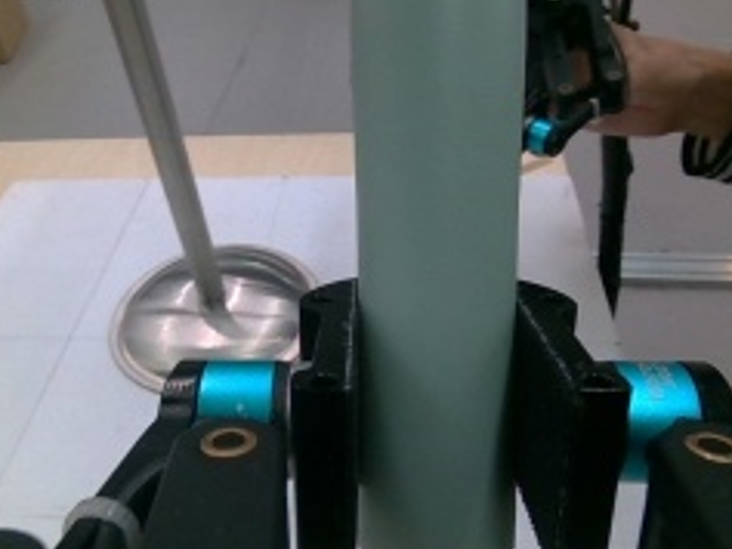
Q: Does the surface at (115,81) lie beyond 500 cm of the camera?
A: No
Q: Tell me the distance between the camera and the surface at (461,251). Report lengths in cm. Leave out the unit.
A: 8.7
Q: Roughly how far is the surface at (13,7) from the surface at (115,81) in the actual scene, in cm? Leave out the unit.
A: 68.7
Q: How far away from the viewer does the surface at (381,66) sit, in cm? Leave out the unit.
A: 8.7
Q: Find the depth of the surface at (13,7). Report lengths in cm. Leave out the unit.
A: 247.8
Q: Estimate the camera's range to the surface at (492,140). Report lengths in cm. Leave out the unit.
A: 8.7
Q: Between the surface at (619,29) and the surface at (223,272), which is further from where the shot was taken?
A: surface at (223,272)
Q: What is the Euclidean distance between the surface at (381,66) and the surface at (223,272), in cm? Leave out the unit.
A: 43.4
